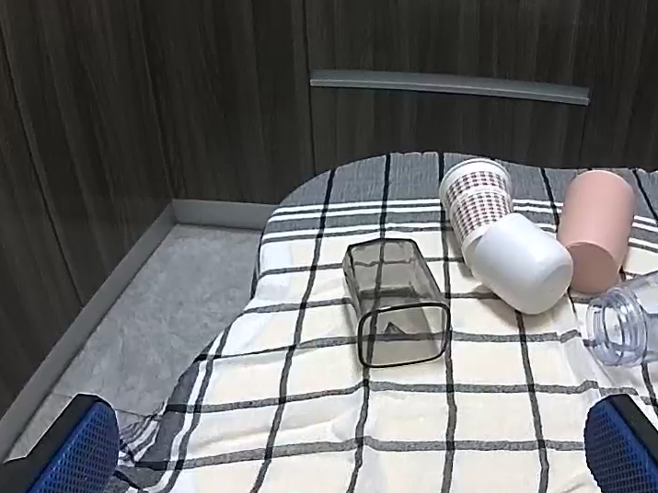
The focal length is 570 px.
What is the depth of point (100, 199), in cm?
111.4
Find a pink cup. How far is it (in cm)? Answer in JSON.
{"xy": [595, 223], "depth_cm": 46.4}
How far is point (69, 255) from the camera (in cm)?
102.3
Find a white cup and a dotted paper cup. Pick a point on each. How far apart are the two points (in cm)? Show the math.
White cup: at (519, 259), depth: about 43.8 cm
Dotted paper cup: at (478, 185), depth: about 51.6 cm
Gap across the image: about 6.9 cm
Depth gap = 51.6 - 43.8 = 7.8 cm
Straight-line distance = sqrt(gap across the image^2 + depth gap^2) = sqrt(6.9^2 + 7.8^2) = 10.4 cm
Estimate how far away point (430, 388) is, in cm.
39.3
